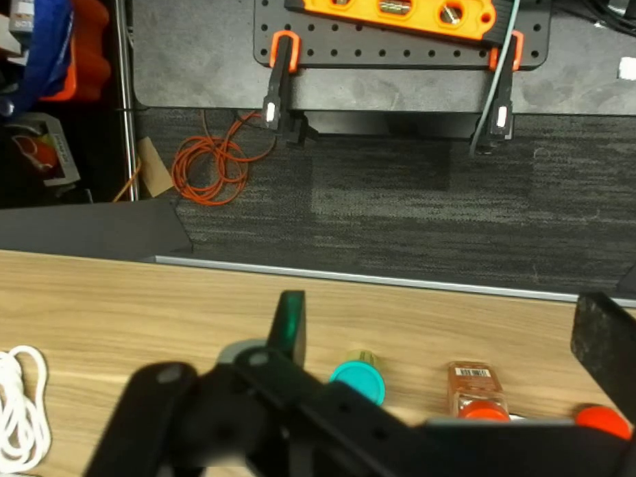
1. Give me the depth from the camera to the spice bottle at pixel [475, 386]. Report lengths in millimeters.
426 millimeters
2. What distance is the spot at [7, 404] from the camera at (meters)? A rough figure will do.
0.58 meters
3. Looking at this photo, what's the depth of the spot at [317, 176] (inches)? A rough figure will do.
63 inches
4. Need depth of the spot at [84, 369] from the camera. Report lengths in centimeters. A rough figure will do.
56 centimeters
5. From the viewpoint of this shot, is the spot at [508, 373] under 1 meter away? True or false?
true
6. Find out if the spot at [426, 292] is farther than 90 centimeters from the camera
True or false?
false
